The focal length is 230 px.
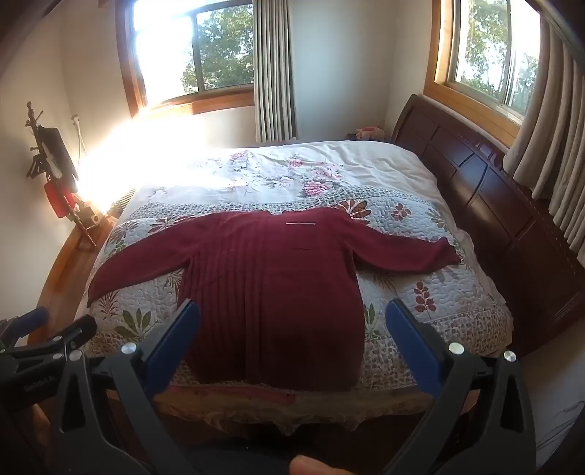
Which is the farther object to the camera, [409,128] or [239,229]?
[409,128]

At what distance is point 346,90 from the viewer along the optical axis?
177.9 cm

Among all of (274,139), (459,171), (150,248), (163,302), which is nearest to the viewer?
(163,302)

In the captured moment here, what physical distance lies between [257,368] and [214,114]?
7.208 feet

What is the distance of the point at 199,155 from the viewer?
1544 millimetres

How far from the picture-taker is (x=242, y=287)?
0.507 metres

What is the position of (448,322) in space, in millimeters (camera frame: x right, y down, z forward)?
(413, 223, 467)

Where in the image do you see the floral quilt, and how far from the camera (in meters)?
[421, 289], 0.558 meters

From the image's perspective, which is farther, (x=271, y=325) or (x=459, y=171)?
(x=459, y=171)

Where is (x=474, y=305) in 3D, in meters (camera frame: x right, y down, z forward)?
(0.523, 0.193, 0.476)

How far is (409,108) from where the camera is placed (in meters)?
1.398

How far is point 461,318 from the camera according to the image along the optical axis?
46.1 centimetres

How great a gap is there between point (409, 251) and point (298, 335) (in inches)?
16.81

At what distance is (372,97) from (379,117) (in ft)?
0.802

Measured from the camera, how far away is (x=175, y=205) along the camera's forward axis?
85.6cm

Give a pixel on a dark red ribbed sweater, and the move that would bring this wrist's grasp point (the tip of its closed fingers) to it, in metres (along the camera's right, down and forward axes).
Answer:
[271,289], offset (-0.054, 0.077, 0.375)

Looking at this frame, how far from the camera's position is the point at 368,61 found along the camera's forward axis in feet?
5.075

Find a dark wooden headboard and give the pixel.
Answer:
[486,205]

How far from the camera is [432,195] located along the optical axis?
1.019m

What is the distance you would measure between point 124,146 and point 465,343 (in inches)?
122.85
